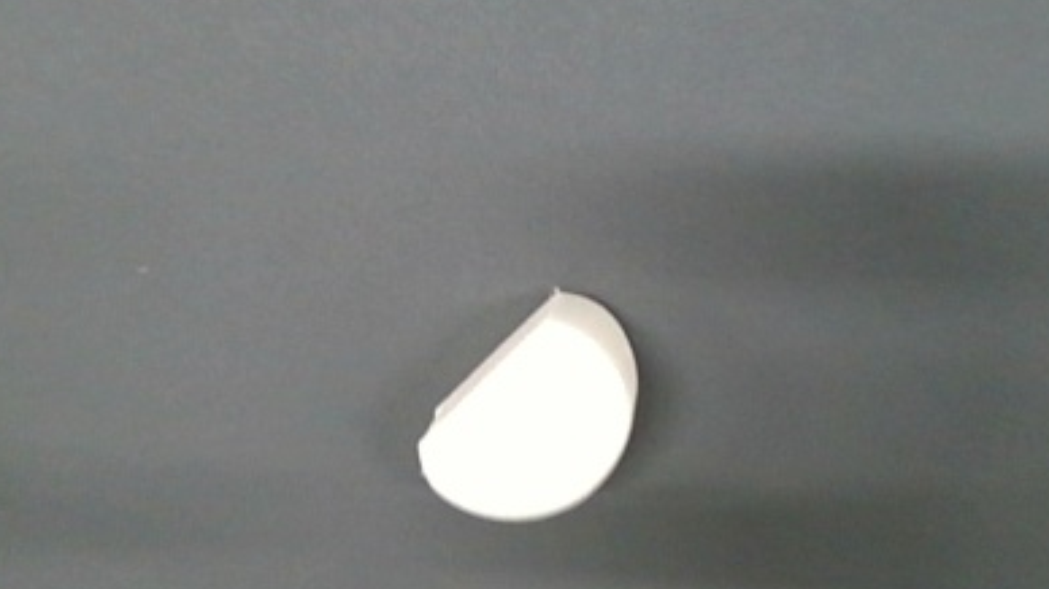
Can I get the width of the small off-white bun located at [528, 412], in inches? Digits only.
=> 1.7
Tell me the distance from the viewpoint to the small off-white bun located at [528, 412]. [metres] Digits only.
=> 0.269
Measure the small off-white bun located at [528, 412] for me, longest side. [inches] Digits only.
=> 2.5
